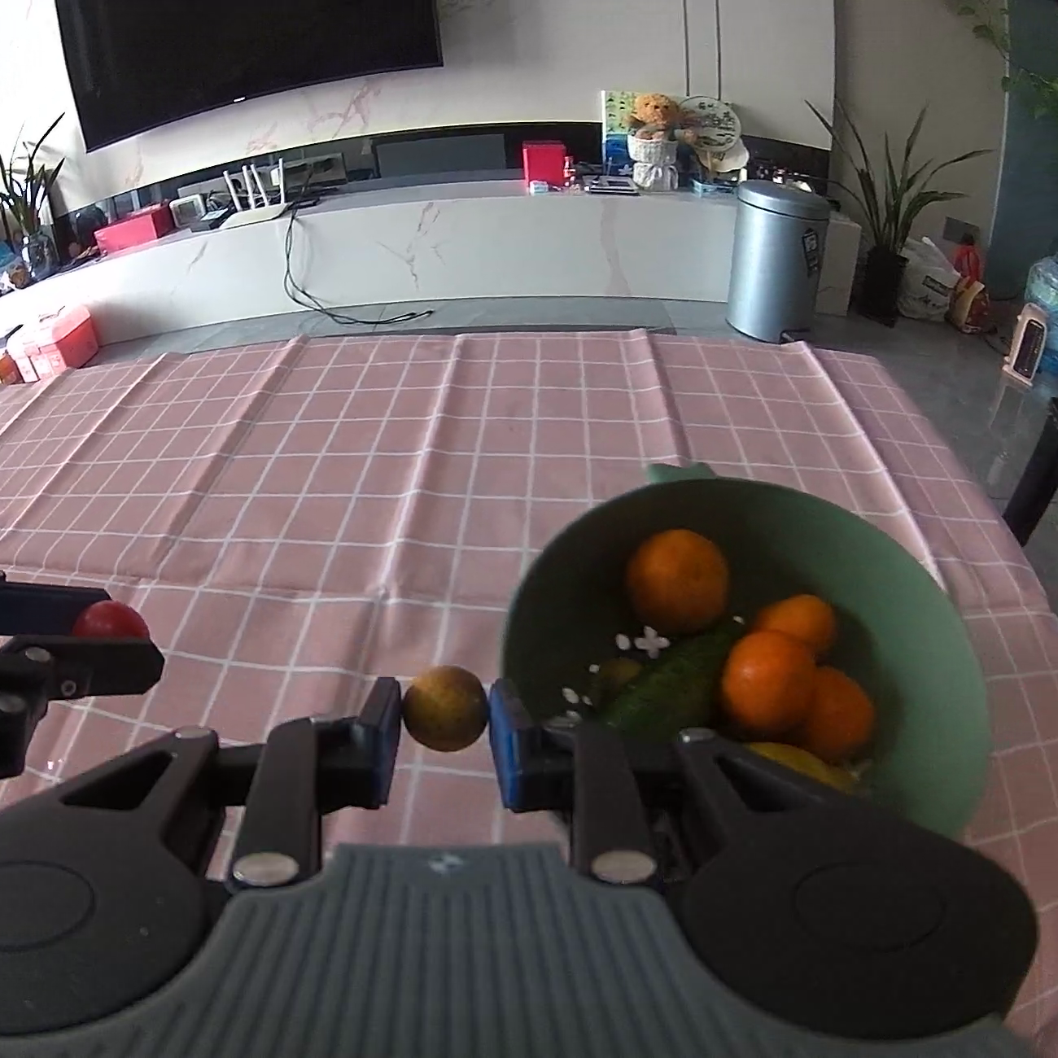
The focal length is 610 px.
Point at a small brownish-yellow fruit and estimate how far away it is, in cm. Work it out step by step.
Position in the image: (444, 706)
Opposite edges: (445, 666), (445, 751)
Apparent size = 751 − 666 = 85 px
True size ≈ 1.9 cm
Distance from the camera = focal length × true size / apparent size = 610 × 1.9 / 85 = 13.6 cm
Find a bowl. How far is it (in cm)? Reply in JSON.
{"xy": [788, 541], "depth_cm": 26.1}
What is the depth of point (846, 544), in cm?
24.2
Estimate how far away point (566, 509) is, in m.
0.38
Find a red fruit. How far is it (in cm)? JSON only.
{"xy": [110, 618], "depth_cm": 17.6}
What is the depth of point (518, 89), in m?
1.42
